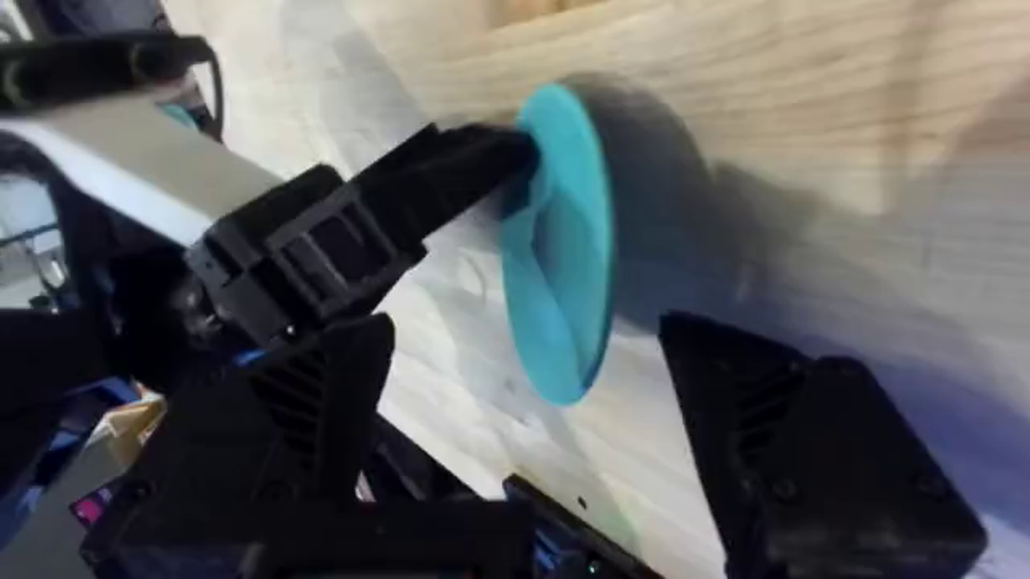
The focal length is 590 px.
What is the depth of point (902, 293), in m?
0.153
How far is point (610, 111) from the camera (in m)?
0.202
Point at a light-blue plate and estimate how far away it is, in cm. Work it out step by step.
Position in the image: (559, 227)
Edge pixels: (558, 86), (558, 402)
Size in pixels = 402 - 86 = 316 px
True size ≈ 11.0 cm
Distance = focal length * true size / size in pixels = 590 * 11.0 / 316 = 20.5 cm
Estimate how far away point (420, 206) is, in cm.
21.1
